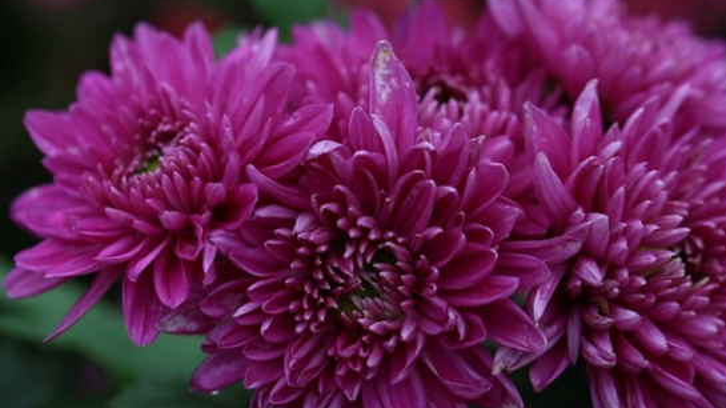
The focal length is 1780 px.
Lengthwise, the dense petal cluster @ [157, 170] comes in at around 55 millimetres.
